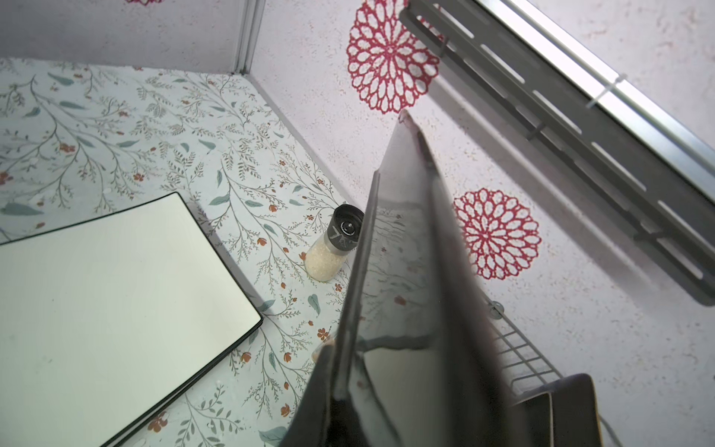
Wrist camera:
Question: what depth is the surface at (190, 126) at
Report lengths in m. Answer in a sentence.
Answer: The estimated depth of the surface at (190, 126) from the camera is 0.492 meters.

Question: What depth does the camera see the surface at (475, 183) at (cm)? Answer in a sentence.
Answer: The surface at (475, 183) sits 46.0 centimeters from the camera.

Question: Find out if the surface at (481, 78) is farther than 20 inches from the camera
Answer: nope

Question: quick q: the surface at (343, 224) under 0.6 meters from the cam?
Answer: yep

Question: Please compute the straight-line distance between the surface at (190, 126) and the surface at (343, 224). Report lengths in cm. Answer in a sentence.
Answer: Between the surface at (190, 126) and the surface at (343, 224), the distance is 37.6 centimeters.

